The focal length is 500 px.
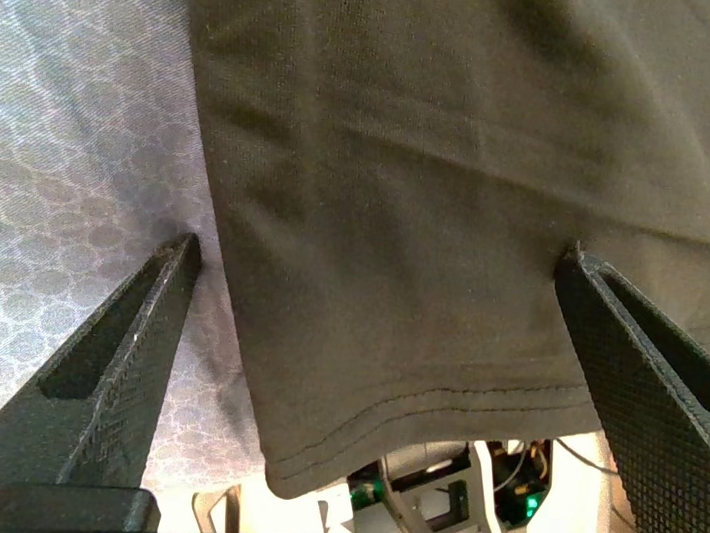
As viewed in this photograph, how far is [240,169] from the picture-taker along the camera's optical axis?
0.109 metres

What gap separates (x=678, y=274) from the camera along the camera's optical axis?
0.590ft

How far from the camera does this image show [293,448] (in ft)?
0.493

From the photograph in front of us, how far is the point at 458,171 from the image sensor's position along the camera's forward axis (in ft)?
0.455

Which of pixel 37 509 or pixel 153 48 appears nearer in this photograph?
pixel 37 509

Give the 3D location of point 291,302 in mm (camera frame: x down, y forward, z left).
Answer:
(9, 129, 16)

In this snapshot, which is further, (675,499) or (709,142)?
(709,142)

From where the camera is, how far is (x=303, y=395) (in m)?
0.144

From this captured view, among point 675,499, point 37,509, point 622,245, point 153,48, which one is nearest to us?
point 37,509

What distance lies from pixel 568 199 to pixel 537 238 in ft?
0.049

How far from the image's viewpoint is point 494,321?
157 mm

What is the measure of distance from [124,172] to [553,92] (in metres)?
0.118

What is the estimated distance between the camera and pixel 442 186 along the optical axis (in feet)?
0.457

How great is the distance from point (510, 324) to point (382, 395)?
0.046 metres

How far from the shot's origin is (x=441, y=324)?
15.3 cm

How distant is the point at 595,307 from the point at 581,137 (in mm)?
56

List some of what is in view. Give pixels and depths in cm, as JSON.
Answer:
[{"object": "garment", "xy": [400, 221], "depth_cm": 13.9}]

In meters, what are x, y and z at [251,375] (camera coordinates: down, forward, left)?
(0.030, 0.137, 0.029)
